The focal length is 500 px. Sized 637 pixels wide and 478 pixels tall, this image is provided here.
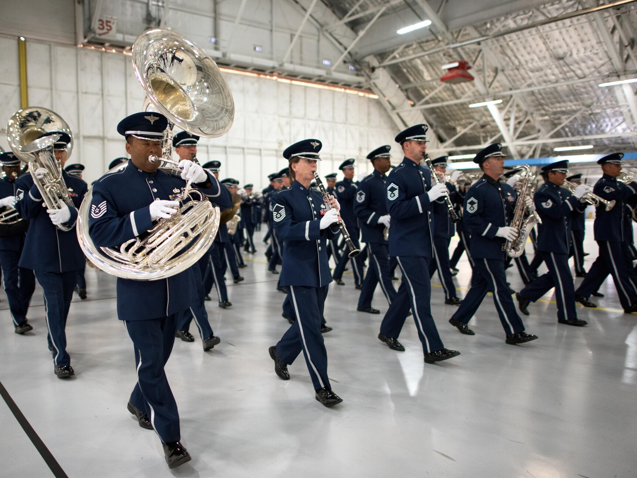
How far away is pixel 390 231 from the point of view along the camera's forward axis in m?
4.74

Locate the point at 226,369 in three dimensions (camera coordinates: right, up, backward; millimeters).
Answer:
(-806, -1145, -4360)

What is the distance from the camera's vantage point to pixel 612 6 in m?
13.2

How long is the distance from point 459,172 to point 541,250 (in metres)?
3.95

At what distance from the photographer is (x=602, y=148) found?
2054cm

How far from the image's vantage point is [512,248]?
5.81 metres

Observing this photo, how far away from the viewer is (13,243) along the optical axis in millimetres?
5659

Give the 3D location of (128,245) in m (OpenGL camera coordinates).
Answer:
(-1.05, -0.04, -2.73)

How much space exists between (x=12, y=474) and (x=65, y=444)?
360mm

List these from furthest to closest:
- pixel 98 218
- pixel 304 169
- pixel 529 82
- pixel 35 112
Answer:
pixel 529 82 → pixel 35 112 → pixel 304 169 → pixel 98 218

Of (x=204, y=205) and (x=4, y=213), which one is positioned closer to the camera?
(x=204, y=205)

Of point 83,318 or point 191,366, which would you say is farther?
point 83,318

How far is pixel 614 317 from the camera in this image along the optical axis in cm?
644

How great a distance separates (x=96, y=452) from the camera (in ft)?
9.55

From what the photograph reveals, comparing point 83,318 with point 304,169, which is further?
point 83,318

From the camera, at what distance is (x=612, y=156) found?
6726 millimetres

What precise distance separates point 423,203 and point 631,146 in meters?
19.1

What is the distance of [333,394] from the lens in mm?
3609

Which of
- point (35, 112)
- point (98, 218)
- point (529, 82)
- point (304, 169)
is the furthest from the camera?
point (529, 82)

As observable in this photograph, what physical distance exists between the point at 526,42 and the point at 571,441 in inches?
705

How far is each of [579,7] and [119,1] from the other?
48.1 ft

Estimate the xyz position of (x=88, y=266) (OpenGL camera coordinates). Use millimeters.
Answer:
(-5203, -631, -11173)

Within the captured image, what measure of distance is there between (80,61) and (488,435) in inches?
698
